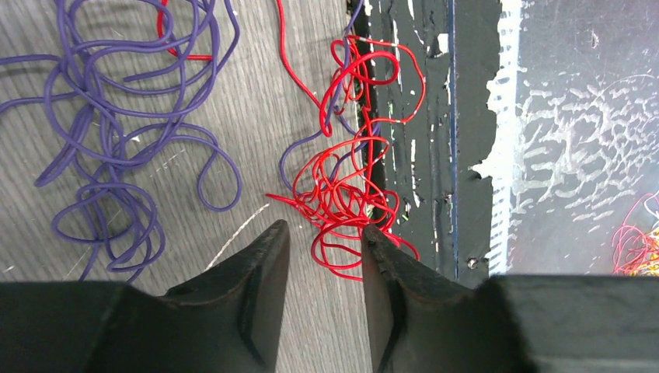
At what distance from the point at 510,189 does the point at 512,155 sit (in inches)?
1.20

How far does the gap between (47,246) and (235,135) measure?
0.305 ft

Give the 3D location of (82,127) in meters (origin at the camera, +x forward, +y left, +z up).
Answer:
(0.135, 0.100, 0.025)

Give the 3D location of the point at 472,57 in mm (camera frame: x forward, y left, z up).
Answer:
(222, -96, 88)

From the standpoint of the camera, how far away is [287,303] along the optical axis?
211mm

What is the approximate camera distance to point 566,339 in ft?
0.102

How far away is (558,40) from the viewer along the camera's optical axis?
0.258 m

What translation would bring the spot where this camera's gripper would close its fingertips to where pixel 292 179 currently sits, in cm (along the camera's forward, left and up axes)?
(3.9, 1.8, 2.3)

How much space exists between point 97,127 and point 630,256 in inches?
24.44

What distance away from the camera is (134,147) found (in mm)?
147

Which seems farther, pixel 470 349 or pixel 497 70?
pixel 497 70

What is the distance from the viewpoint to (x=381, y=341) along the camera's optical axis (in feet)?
0.297

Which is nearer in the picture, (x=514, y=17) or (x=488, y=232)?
(x=514, y=17)

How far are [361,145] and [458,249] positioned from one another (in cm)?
13.5

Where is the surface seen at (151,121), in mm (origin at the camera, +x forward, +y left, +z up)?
(147, 78, 30)

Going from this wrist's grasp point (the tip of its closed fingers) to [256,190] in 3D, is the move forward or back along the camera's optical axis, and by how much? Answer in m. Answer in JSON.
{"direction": "forward", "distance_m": 0.030}

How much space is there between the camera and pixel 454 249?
272 millimetres

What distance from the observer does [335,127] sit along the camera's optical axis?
7.53 inches

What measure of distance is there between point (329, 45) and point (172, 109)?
0.085 meters

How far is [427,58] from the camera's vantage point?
207mm

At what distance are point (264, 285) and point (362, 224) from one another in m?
0.124

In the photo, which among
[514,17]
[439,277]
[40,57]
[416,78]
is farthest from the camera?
[514,17]

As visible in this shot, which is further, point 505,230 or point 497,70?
point 505,230

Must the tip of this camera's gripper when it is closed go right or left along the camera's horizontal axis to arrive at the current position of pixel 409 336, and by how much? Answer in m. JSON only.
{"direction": "right", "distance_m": 0.017}

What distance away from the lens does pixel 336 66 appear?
181 millimetres

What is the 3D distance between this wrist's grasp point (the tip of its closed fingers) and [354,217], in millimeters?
61

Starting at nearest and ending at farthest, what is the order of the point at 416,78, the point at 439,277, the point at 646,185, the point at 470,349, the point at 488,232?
1. the point at 470,349
2. the point at 439,277
3. the point at 416,78
4. the point at 488,232
5. the point at 646,185
